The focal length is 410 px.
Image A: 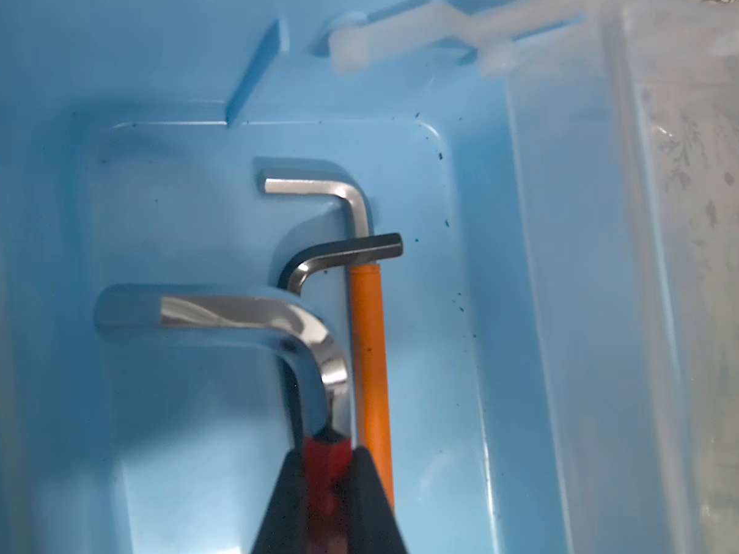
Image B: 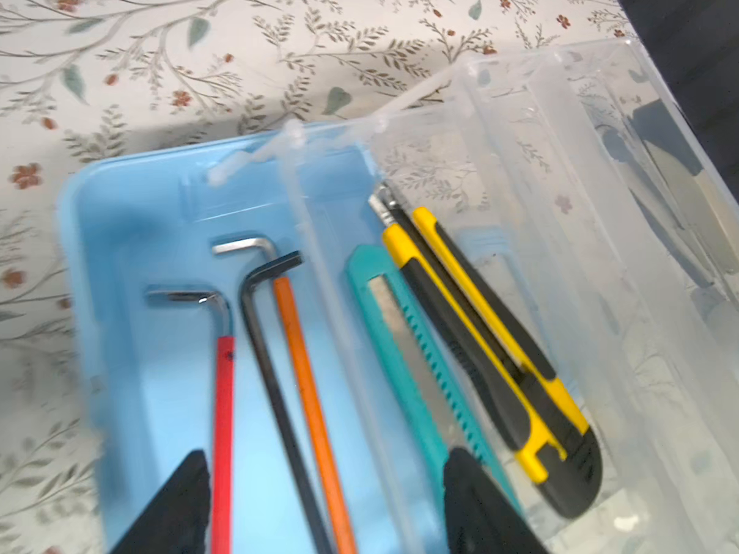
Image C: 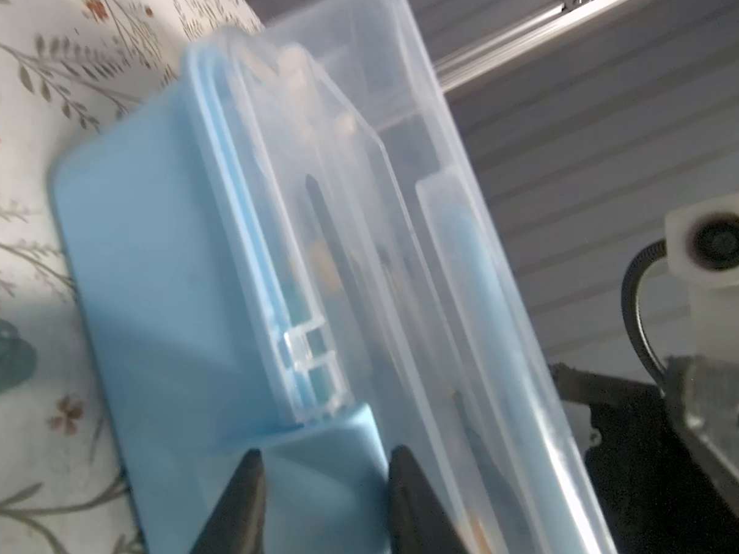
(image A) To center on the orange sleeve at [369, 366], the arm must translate right.
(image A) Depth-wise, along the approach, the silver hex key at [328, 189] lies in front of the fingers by 7.6 cm.
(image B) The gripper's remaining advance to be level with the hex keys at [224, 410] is 10.2 cm.
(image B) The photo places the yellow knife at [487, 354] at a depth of 18.8 cm.
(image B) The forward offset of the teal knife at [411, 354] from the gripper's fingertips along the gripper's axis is 8.3 cm.
